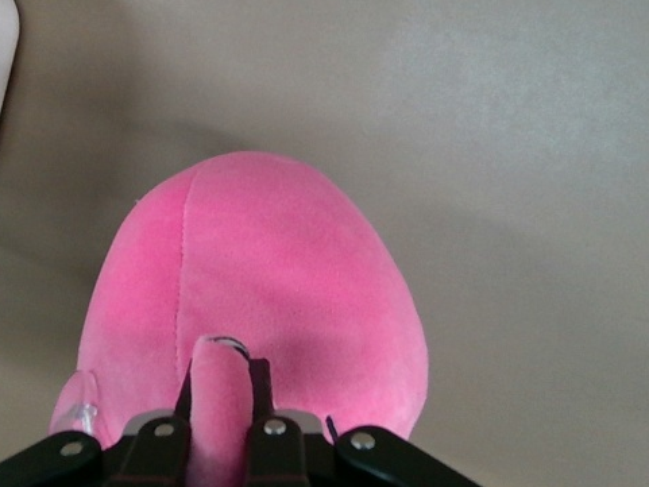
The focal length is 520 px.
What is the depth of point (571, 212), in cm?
38.2
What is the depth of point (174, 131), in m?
0.434
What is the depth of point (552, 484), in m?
0.423
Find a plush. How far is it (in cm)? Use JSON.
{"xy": [248, 248], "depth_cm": 18.8}
